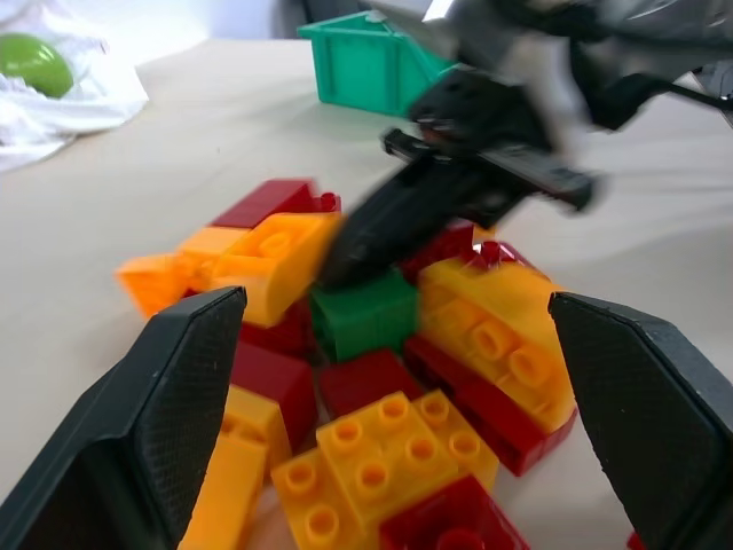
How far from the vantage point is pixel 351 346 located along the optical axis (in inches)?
6.65

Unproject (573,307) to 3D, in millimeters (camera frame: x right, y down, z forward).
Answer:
(42, 6, 91)

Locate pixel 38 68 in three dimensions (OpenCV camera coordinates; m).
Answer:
(-0.349, -0.222, 0.474)

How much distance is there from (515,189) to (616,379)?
0.358 feet

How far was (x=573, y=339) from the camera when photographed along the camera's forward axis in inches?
3.60

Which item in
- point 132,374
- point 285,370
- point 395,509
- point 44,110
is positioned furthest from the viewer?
point 44,110

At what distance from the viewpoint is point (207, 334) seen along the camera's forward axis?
78mm

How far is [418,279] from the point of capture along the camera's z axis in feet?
0.589

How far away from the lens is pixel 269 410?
0.141 meters

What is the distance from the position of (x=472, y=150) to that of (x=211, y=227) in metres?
0.114

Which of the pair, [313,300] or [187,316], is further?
[313,300]

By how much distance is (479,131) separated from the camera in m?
0.165

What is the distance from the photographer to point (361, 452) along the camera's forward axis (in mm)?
126

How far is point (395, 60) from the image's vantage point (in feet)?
1.354

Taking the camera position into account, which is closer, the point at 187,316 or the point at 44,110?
the point at 187,316

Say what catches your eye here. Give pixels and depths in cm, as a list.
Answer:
- green block (368, 316): 16.8 cm

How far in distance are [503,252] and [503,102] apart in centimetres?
5.6

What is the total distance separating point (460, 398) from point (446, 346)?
2.5 centimetres
